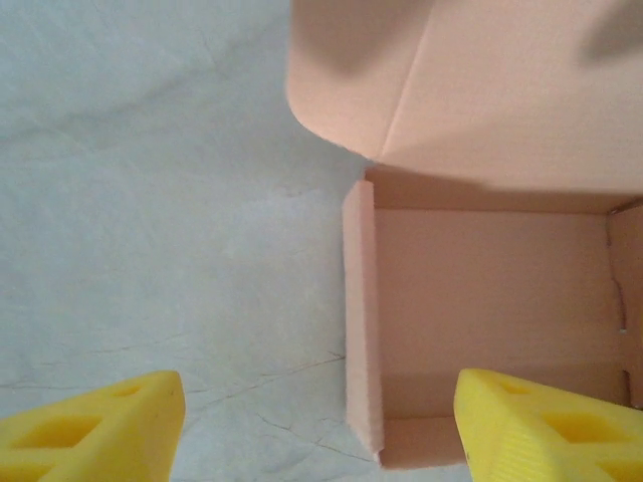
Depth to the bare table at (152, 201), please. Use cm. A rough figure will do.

18 centimeters

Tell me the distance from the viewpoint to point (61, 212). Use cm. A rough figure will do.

17 centimeters

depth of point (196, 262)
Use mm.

180 millimeters

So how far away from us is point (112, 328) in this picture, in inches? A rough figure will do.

7 inches

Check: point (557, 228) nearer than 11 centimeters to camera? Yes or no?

no

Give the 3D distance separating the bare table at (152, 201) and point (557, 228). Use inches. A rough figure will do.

8 inches

